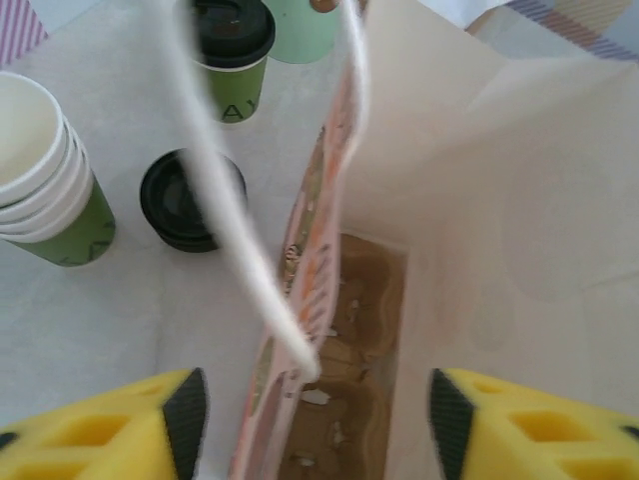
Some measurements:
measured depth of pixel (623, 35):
0.599 m
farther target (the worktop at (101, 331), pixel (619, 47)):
Pixel (619, 47)
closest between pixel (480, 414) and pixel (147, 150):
Pixel (480, 414)
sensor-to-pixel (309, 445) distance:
0.314 m
